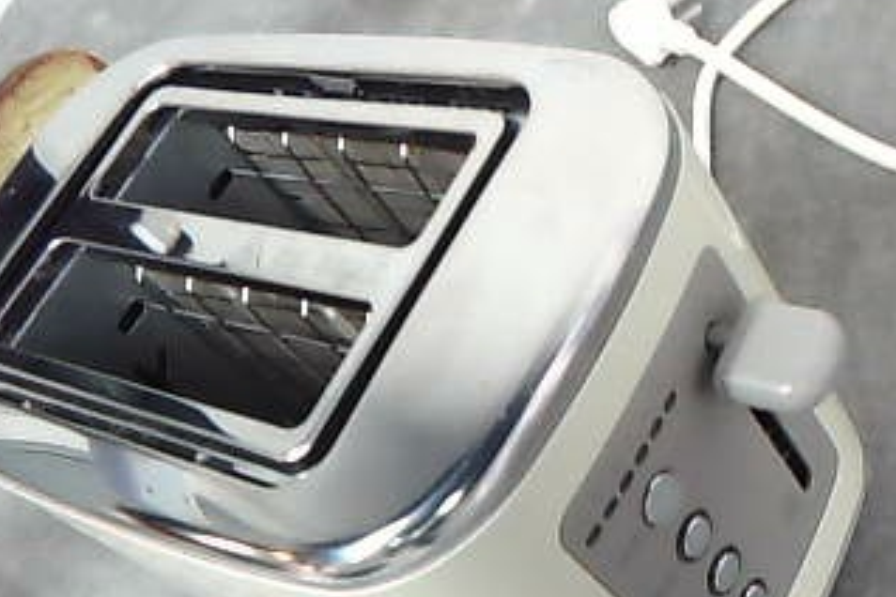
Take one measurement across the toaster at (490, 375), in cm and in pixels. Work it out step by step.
Actual span ≈ 29.4 cm
Opposite edges: (47, 124), (836, 572)
Apparent span = sqrt((836 - 47)^2 + (572 - 124)^2) = 907 px
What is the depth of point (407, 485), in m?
0.27
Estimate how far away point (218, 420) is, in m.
0.30
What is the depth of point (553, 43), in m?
0.64
